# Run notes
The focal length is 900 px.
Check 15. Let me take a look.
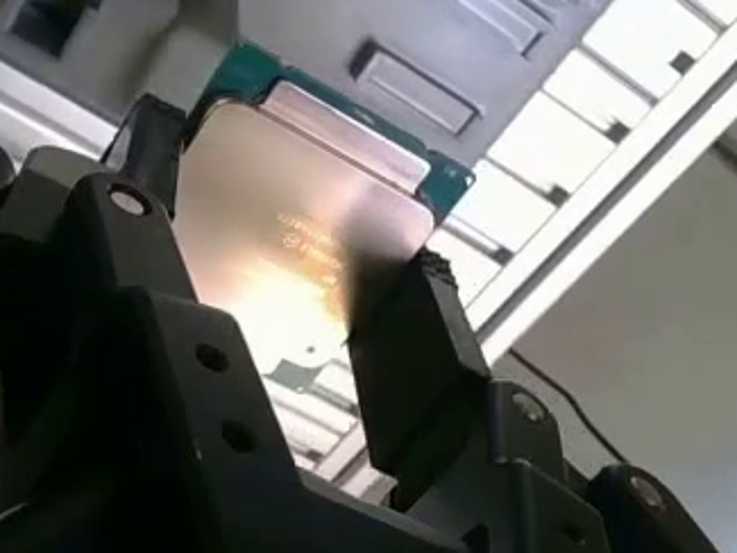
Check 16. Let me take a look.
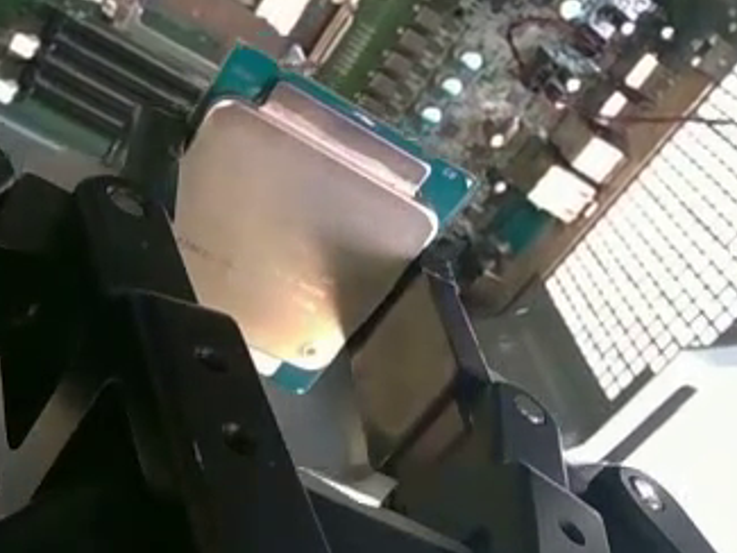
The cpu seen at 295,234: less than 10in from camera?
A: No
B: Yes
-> B: Yes
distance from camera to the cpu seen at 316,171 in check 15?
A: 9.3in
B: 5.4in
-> B: 5.4in
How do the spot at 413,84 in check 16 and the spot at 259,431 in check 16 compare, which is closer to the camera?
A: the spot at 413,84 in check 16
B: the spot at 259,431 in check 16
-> B: the spot at 259,431 in check 16
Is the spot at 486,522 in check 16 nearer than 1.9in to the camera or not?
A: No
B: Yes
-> A: No
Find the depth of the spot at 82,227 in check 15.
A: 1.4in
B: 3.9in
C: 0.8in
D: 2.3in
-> B: 3.9in
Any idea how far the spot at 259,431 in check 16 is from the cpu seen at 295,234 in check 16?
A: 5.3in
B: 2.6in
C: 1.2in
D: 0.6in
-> B: 2.6in
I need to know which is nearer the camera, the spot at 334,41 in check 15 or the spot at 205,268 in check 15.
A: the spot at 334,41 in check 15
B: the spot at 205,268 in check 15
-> B: the spot at 205,268 in check 15
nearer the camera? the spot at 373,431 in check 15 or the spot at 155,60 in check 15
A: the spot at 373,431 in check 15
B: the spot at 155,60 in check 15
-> A: the spot at 373,431 in check 15
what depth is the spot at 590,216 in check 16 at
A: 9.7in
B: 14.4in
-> B: 14.4in
